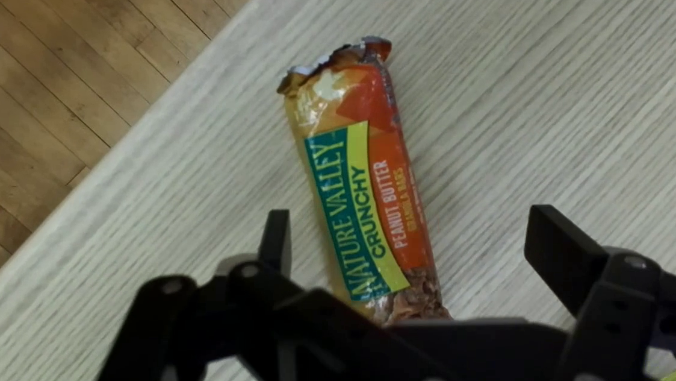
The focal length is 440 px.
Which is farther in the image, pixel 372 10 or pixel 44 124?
pixel 44 124

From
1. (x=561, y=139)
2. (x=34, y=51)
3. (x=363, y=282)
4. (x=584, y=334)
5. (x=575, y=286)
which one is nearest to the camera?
(x=584, y=334)

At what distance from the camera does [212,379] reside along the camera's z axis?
0.196m

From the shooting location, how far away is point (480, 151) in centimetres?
19.6

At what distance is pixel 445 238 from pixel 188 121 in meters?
0.123

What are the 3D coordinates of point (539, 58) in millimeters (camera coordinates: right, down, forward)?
(88, -58, 193)

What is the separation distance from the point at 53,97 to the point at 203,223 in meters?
0.889

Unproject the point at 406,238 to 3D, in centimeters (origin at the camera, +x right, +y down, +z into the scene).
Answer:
(2.6, 1.8, 17.0)

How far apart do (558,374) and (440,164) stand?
129mm

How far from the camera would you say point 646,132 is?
0.203m

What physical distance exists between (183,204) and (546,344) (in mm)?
145

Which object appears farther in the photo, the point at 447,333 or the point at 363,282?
the point at 363,282

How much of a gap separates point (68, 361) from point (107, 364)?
136mm

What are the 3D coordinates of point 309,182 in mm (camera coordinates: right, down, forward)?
(-11, -3, 172)

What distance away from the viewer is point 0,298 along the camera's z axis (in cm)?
18.2

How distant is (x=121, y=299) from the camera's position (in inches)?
7.37

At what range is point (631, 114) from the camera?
0.661 ft

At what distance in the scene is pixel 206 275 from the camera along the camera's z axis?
19.0 centimetres

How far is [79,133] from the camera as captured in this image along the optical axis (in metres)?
0.890

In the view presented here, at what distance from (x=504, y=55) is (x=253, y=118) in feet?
0.368

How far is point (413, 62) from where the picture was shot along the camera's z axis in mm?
188

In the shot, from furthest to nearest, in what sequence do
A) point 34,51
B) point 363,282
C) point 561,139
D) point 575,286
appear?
point 34,51 → point 561,139 → point 363,282 → point 575,286

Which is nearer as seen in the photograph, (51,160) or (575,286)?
(575,286)
